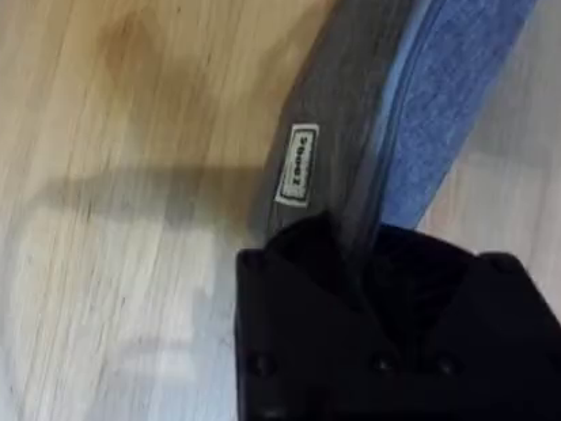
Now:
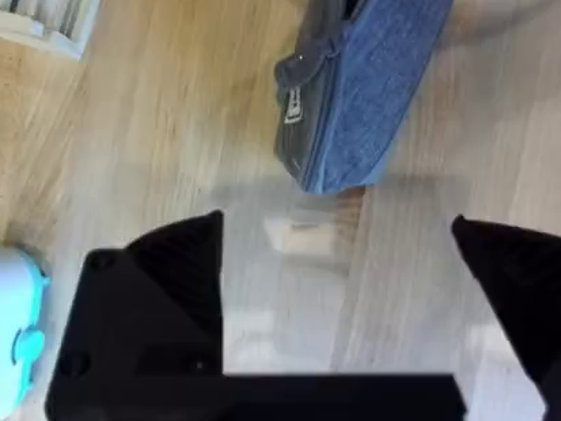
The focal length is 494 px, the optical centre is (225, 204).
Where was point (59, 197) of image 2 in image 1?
out of view
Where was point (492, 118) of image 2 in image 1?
[497, 225]
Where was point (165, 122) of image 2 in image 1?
[75, 200]
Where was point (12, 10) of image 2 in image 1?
out of view
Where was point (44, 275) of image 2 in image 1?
out of view
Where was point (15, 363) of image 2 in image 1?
out of view
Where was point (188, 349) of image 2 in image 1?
on the gripper
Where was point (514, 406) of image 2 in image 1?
out of view
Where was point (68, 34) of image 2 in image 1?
out of view
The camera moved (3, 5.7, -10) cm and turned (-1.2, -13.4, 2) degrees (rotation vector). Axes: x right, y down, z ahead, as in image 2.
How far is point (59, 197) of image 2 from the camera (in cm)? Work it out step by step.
Match in image 1: out of view, so can't triangulate
Estimated depth: about 40.0 cm
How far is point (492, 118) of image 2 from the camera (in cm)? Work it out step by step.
Match in image 1: (497, 225)
Lens distortion: small
Without the rotation = (497, 225) rotated by (1.2, 13.4, -2) degrees = (674, 204)
Parallax in x = 674 - 492 = 182 px
Pixels from centre = 674 - 225 = 449 px
Depth = (focal length * move right - pixels from centre * move ahead) / parallax = (494 * 3 - 449 * (-10)) / 182 = (1482 - (-4490)) / 182 = 5972 / 182 = 32.8 cm
